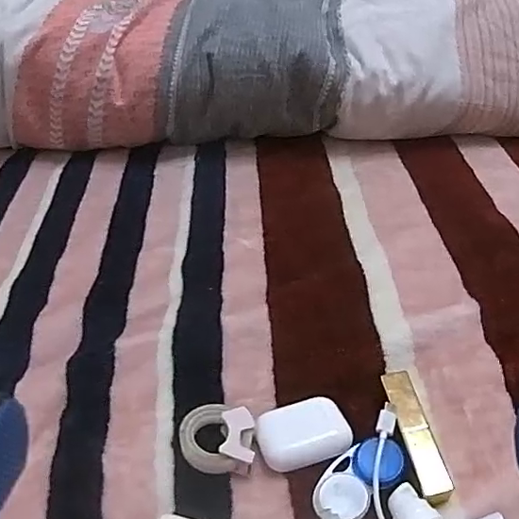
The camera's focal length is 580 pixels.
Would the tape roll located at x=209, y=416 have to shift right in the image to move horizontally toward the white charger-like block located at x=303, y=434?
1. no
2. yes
2
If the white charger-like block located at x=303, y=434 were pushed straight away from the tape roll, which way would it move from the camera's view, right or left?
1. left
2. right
2
